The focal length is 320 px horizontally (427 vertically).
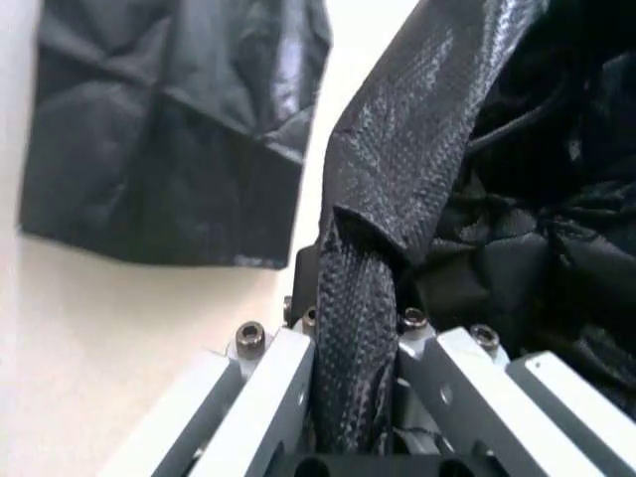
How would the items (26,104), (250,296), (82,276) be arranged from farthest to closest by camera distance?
(250,296) > (82,276) > (26,104)

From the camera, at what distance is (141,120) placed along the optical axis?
0.267 m

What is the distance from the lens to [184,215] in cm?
30.6

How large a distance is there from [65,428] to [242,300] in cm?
22.5

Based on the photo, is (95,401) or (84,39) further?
(95,401)

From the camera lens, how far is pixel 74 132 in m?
0.262

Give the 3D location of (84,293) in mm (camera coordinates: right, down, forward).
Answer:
(-246, 40, 338)

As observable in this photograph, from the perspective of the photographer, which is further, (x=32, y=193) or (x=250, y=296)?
(x=250, y=296)

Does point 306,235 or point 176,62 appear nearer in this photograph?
point 176,62

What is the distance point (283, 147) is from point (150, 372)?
26.7 cm

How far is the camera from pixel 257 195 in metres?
0.372

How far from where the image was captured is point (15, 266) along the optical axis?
29.7cm

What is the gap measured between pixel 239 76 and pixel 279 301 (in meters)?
0.265

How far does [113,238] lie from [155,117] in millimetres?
86

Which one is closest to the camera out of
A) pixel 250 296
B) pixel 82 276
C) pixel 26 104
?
pixel 26 104

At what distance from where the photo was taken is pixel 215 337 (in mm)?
445

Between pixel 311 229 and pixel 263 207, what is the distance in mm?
137

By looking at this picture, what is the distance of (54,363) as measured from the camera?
1.103ft

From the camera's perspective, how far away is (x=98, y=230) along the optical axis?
270 mm

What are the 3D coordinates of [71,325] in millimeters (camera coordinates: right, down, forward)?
(-260, 65, 337)

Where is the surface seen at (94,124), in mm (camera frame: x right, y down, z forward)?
(-183, -73, 262)

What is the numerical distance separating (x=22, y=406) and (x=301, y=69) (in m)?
0.404

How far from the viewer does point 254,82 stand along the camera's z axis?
333mm
